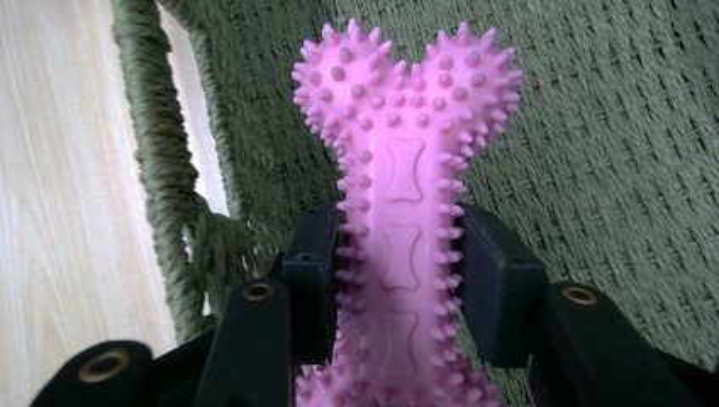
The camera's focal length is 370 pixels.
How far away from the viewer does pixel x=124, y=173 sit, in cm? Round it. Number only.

23

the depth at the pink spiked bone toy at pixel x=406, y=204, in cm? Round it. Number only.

8

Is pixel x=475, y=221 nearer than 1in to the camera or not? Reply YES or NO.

NO.

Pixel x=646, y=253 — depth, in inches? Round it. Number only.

7

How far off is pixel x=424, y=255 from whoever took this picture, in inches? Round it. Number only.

3

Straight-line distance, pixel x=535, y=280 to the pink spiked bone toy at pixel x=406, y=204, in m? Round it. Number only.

0.03

